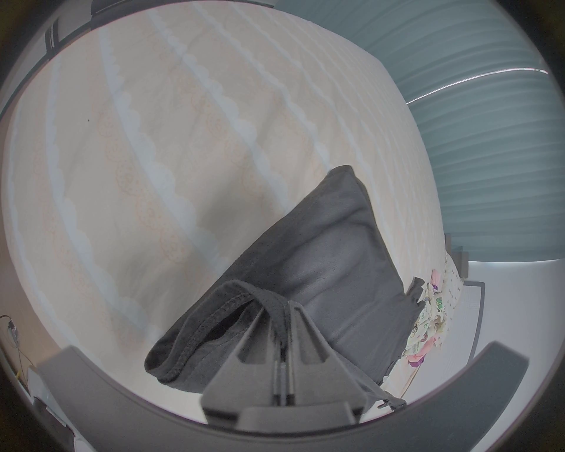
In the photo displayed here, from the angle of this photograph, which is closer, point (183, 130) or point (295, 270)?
point (183, 130)

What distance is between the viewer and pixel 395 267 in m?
0.26

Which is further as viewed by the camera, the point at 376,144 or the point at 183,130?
the point at 376,144

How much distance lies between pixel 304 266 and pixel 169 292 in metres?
0.12

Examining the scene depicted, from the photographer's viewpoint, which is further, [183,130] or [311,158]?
[311,158]

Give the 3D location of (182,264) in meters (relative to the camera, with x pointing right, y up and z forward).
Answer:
(-0.070, -0.027, 0.094)

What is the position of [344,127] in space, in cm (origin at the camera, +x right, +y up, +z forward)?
(9.4, 14.9, 19.6)

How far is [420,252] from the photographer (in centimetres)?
38.3

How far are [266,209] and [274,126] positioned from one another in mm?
85

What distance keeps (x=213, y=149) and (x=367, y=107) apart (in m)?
0.35

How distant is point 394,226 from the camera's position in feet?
0.85

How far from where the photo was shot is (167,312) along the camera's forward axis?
8.5 centimetres

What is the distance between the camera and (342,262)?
0.546ft

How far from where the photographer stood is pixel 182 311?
9.0 cm

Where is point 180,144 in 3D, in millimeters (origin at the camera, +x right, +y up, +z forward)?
(-76, 61, 93)

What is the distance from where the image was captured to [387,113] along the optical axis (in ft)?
1.07

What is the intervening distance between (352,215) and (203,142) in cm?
17.0

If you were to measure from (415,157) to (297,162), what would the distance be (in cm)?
62.1

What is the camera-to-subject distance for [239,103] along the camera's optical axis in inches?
4.59

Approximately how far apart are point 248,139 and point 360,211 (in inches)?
5.84

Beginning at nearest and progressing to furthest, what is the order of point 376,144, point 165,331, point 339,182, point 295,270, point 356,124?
point 165,331, point 295,270, point 339,182, point 356,124, point 376,144

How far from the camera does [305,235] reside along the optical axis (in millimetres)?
144

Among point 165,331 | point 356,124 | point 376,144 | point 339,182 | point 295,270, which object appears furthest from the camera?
point 376,144
